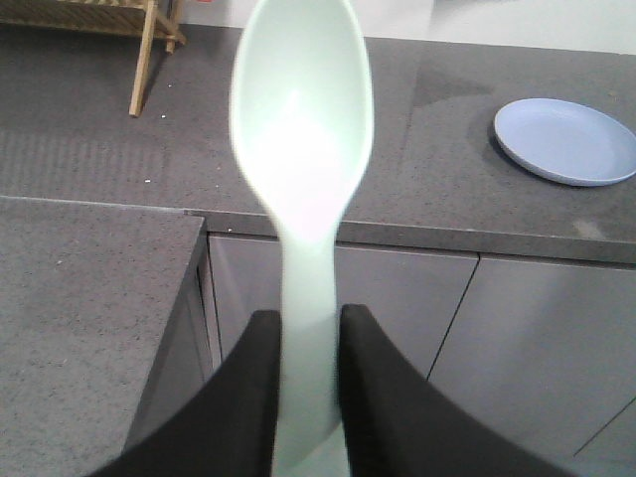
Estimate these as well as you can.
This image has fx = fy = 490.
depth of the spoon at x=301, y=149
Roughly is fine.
15cm
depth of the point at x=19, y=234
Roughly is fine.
63cm
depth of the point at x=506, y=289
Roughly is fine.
75cm
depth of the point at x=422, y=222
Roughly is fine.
67cm
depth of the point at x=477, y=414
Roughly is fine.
104cm
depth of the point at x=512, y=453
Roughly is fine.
6cm
